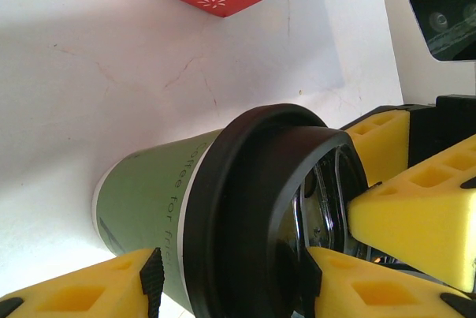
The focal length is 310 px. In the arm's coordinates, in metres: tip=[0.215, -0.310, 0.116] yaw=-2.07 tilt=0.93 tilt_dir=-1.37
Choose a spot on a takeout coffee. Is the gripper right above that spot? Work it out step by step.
Takeout coffee: pixel (154, 204)
Spot straight below the gripper: (229, 263)
Error right in the image ~ -0.010 m
Error up in the image ~ 0.016 m
Image right, in the arm's axes = (cos(yaw), sin(yaw)) = (cos(-2.07), sin(-2.07)) = (-0.479, -0.878)
Image up, in the arm's axes = (-sin(yaw), cos(yaw)) = (0.878, -0.479)
Move = error right * image right + error up * image up = -0.010 * (-0.479, -0.878) + 0.016 * (0.878, -0.479) = (0.019, 0.001) m
Goal = tip + move = (0.215, -0.310) + (0.019, 0.001) = (0.234, -0.309) m
Distance to move = sqrt(0.019**2 + 0.001**2) = 0.019 m
Lined up (within 0.02 m)? 0.019 < 0.02, so yes
